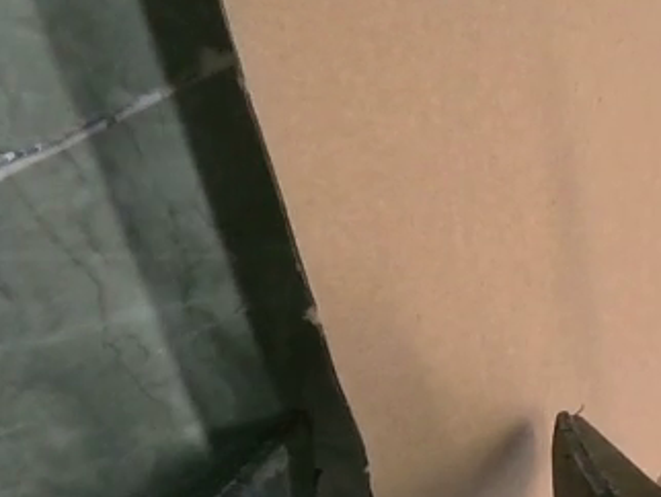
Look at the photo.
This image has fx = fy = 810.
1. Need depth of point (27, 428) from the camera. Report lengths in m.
0.117 meters
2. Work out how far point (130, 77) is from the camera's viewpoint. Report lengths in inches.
4.8 inches
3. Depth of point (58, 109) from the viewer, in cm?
11.5 centimeters
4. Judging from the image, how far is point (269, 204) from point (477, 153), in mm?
36 millimeters
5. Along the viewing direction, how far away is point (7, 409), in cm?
11.5 centimeters
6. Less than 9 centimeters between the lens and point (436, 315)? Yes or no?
no
